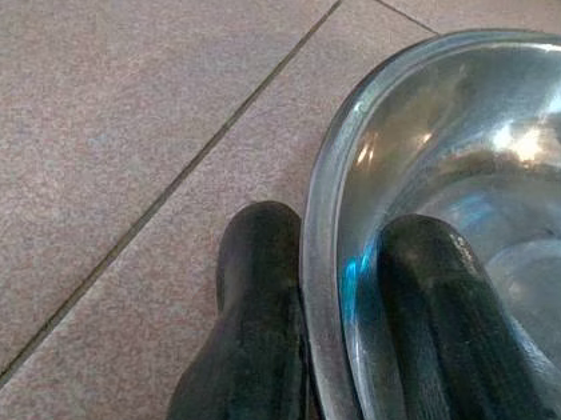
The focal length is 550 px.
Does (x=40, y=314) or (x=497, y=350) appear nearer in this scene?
(x=497, y=350)

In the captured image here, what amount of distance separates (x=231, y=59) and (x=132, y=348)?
93 millimetres

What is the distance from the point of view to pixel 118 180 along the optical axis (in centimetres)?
12.1

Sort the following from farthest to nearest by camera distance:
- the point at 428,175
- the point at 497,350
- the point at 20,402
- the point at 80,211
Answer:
the point at 428,175
the point at 80,211
the point at 20,402
the point at 497,350

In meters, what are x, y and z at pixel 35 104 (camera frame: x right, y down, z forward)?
(-0.055, -0.024, 0.126)

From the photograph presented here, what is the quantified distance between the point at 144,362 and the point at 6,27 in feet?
0.309

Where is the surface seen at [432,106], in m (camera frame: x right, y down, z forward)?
(0.040, -0.027, 0.138)

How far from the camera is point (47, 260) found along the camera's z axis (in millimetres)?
104

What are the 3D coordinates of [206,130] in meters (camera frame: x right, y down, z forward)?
(-0.018, -0.020, 0.139)

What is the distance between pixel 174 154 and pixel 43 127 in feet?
0.094

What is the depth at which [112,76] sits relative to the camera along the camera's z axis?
14.0 cm

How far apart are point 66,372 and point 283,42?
0.121 m

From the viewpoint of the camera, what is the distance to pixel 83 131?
0.126 meters

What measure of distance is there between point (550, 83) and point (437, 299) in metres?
0.108

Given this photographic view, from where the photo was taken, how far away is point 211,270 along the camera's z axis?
11.3 centimetres

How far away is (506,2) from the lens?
253 mm

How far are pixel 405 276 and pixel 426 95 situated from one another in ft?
0.228

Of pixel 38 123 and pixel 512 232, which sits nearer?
pixel 38 123

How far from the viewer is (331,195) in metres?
0.097

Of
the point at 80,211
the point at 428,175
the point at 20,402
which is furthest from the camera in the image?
the point at 428,175

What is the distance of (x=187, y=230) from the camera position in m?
0.118

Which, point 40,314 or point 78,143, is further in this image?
point 78,143

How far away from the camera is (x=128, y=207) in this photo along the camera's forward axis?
0.384 feet
